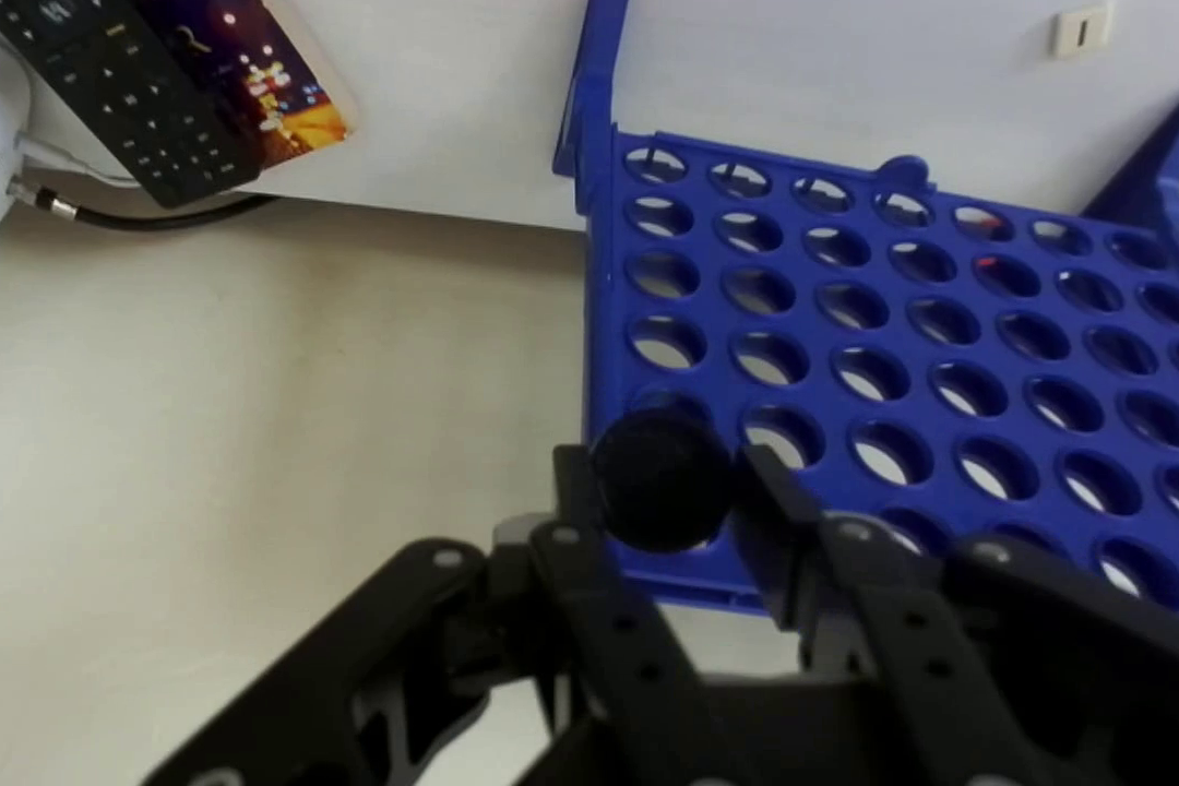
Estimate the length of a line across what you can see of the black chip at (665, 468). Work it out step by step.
Physical span ≈ 2.9 cm
Opposite edges: (651, 408), (685, 549)
Apparent span = √((685 - 651)² + (549 - 408)²) = 145 px
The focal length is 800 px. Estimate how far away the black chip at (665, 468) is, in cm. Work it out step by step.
Distance from the camera = focal length · physical span / apparent span = 800 · 2.9 / 145 = 16.0 cm
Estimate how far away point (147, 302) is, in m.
0.420
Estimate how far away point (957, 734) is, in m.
0.076
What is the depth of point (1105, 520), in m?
0.223
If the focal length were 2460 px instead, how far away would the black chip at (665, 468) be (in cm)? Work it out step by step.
Distance from the camera = focal length · physical span / apparent span = 2460 · 2.9 / 145 = 49.2 cm
